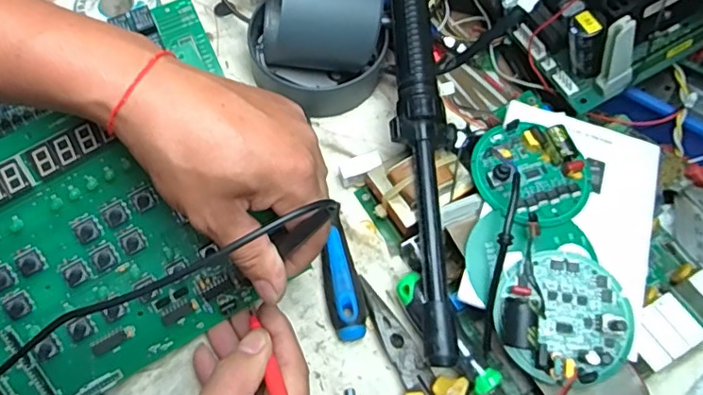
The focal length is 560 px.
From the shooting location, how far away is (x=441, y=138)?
1.255ft

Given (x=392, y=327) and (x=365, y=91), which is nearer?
(x=392, y=327)

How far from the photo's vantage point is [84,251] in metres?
0.314

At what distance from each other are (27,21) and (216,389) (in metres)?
0.198

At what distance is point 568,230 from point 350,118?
17.3cm

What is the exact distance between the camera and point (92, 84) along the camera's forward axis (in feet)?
0.768

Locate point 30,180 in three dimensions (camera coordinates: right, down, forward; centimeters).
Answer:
(-17.8, -0.9, 29.2)

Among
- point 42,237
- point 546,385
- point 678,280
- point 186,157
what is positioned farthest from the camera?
point 678,280

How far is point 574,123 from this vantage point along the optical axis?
15.35 inches

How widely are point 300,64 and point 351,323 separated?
184mm

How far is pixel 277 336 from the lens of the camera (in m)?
0.321

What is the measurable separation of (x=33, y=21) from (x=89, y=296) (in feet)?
0.539

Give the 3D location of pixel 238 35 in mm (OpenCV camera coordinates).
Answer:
(-98, -139, 461)

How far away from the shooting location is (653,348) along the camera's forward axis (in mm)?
350

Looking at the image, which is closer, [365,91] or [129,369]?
[129,369]

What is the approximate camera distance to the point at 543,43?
42.0 centimetres

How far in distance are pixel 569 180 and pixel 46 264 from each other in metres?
0.319

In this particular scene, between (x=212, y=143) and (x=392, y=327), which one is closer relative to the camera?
(x=212, y=143)

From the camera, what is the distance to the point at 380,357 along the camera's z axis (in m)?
0.367

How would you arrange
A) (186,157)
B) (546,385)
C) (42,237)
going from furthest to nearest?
(546,385), (42,237), (186,157)

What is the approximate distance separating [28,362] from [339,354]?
18.4 cm

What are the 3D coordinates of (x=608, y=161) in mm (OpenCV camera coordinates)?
(163, -25, 383)

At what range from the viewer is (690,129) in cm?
41.4
